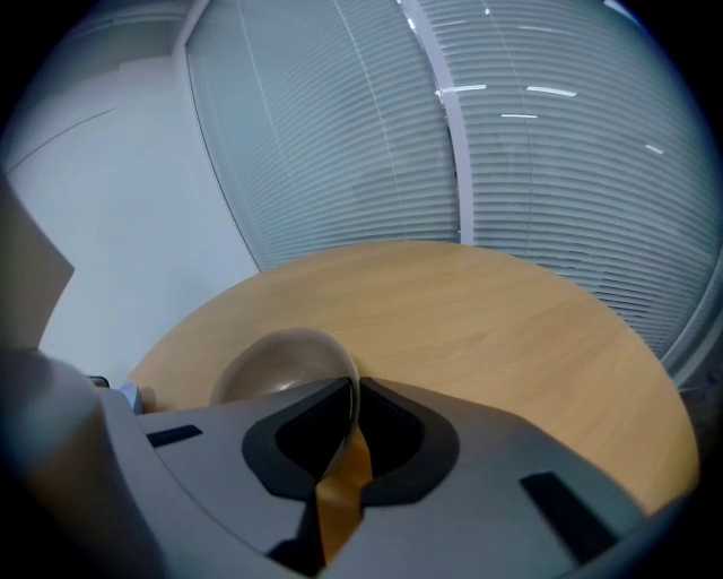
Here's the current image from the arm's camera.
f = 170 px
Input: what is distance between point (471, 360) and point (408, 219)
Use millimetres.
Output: 400
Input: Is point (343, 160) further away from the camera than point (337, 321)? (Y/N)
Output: Y
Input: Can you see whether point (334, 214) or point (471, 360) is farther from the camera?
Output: point (334, 214)
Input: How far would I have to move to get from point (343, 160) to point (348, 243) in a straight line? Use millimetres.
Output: 263
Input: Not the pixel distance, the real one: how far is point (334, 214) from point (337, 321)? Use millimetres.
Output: 429
